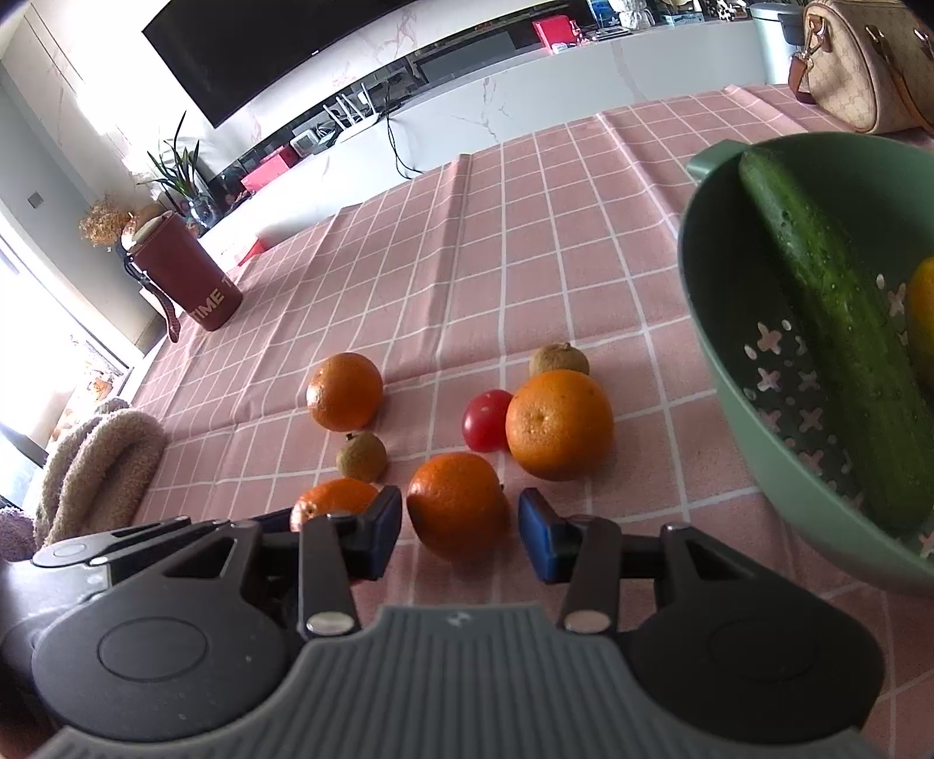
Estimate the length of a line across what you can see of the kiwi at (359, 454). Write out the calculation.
Actual size ≈ 2.4 cm
Endpoints: (340, 449), (387, 462)
Size in pixels = √((387 − 340)² + (462 − 449)²) = 49 px
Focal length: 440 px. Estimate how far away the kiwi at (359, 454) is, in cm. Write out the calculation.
Distance = focal length × actual size / size in pixels = 440 × 2.4 / 49 = 21.6 cm
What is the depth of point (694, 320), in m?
0.098
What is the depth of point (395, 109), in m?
1.394
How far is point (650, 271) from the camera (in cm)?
22.4
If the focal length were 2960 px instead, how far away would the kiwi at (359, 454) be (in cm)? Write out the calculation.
Distance = focal length × actual size / size in pixels = 2960 × 2.4 / 49 = 145.0 cm
